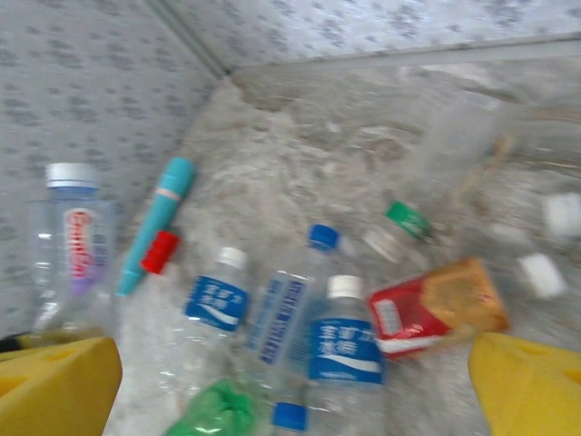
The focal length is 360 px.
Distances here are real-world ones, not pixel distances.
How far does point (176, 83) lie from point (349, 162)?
450 mm

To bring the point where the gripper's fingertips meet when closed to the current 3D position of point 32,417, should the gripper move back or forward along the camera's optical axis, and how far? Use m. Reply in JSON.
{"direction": "back", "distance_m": 0.029}

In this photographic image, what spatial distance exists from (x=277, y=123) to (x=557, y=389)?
52.2 cm

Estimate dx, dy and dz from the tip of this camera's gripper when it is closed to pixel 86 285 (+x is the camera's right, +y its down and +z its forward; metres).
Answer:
(-0.154, 0.015, 0.169)

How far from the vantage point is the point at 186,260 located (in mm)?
521

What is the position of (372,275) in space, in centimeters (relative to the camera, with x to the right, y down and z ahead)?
(8.1, 5.7, 35.3)

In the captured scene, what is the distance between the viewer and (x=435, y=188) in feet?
0.993

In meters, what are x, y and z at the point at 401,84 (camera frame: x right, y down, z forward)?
(0.139, -0.169, 0.446)

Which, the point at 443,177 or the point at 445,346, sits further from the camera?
the point at 443,177

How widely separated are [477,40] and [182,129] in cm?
55.2

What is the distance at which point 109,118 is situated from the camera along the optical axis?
0.631 meters

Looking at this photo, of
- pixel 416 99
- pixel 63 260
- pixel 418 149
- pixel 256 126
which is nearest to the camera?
pixel 63 260

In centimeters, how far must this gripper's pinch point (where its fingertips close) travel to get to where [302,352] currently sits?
23.2

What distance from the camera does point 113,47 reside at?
23.97 inches

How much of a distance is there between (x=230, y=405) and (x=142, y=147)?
526 millimetres

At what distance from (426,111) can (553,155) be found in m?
0.141

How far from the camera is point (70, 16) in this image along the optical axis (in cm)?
55.6

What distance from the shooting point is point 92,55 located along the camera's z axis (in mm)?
589

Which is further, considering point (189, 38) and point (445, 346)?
point (189, 38)

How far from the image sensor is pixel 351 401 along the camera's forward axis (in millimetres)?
267

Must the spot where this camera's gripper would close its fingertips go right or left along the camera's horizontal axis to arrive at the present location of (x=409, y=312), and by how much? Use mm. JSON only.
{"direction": "right", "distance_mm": 86}

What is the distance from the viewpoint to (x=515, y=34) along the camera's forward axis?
39.2cm

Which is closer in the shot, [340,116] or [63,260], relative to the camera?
[63,260]

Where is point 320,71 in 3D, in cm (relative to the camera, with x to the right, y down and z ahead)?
(4.4, -23.0, 55.4)

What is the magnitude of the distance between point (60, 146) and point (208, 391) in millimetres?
484

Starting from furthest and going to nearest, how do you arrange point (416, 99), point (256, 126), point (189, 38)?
point (189, 38) → point (256, 126) → point (416, 99)

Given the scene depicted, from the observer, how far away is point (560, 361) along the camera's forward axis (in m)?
0.073
